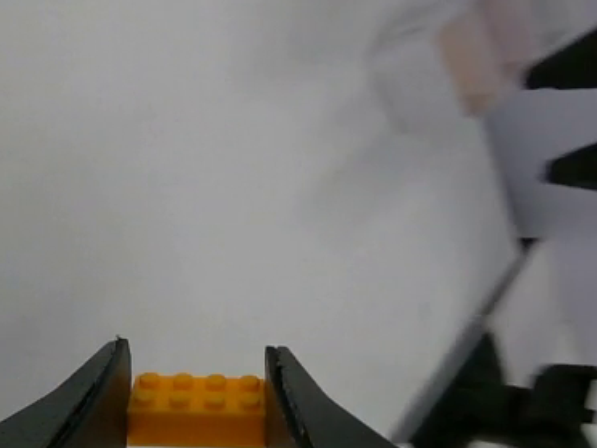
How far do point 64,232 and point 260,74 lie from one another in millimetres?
217

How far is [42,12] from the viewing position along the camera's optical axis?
0.37 m

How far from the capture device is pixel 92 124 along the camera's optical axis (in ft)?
1.28

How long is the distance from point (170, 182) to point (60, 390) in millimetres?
339

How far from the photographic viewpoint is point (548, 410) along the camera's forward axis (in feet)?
1.94

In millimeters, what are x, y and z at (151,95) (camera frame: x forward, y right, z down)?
(427, -100, -87)

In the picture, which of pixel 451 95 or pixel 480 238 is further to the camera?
pixel 480 238

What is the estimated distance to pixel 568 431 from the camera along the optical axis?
0.57m

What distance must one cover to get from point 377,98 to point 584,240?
1.225 feet

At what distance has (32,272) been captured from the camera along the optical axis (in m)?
0.35

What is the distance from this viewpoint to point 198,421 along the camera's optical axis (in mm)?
138

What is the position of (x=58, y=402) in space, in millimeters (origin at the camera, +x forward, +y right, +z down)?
(97, -39, 29)

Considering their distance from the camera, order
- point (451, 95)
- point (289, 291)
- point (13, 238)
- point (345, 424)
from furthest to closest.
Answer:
1. point (451, 95)
2. point (289, 291)
3. point (13, 238)
4. point (345, 424)

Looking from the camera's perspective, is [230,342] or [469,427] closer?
[230,342]

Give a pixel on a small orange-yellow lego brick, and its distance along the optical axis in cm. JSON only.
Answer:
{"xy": [198, 408], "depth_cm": 13.9}

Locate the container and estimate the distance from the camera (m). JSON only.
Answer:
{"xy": [467, 36], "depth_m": 0.605}

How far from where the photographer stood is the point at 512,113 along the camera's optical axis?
79.7 cm

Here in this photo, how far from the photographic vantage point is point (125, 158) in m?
0.41

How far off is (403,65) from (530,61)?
5.43 inches
